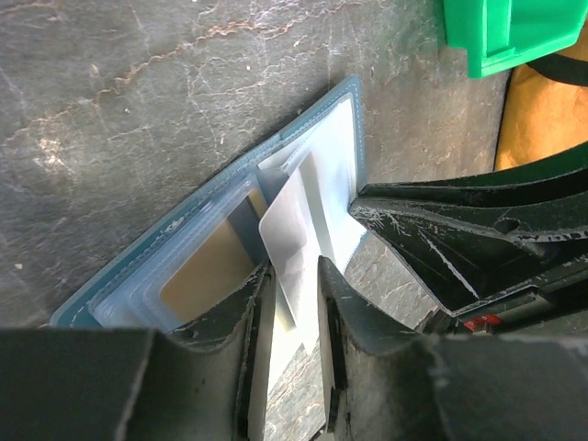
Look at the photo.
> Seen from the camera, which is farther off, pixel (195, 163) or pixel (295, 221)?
Pixel (295, 221)
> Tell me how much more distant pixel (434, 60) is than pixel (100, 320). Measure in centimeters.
Around 15.2cm
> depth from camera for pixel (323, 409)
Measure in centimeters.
Around 6.1cm
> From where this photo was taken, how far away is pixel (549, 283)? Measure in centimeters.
Around 14.5cm
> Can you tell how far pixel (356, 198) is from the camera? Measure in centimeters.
Around 20.0cm
